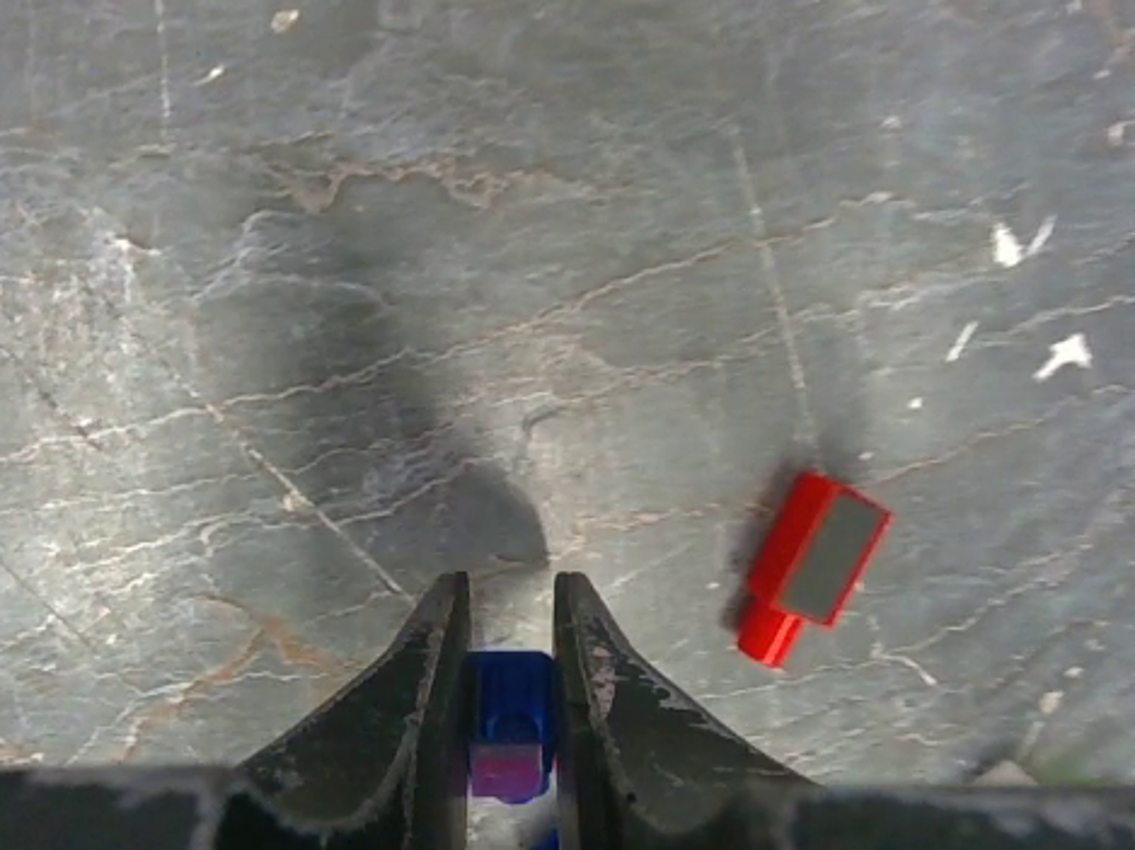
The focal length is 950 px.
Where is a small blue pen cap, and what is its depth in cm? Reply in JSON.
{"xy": [514, 718], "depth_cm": 12.5}
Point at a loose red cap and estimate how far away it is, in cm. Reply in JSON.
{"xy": [814, 563], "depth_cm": 15.7}
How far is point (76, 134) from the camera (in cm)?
12.6
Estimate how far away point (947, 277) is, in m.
0.160
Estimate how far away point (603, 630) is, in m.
0.116
